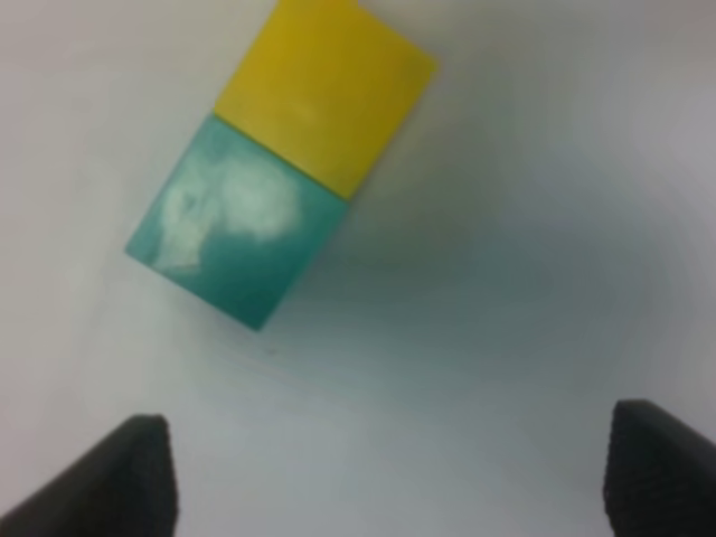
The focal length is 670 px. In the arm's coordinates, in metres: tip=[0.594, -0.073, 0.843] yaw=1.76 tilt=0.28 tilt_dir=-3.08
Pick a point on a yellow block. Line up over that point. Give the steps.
Yellow block: pixel (327, 84)
Spot straight below the gripper: (361, 345)
Error right in the image ≈ -0.009 m
Error up in the image ≈ 0.073 m
Image right, in the arm's axes = (cos(yaw), sin(yaw)) = (cos(1.76), sin(1.76)) = (-0.188, 0.982)
Image up, in the arm's axes = (-sin(yaw), cos(yaw)) = (-0.982, -0.188)
Move = error right × image right + error up × image up = -0.009 × (-0.188, 0.982) + 0.073 × (-0.982, -0.188) = (-0.070, -0.023) m
New position = tip + move = (0.594, -0.073) + (-0.070, -0.023) = (0.524, -0.096) m
Length of the move = √((-0.070)² + (-0.023)²) = 0.074 m
Lined up already (within 0.02 m)? 0.074 ≥ 0.02, so no
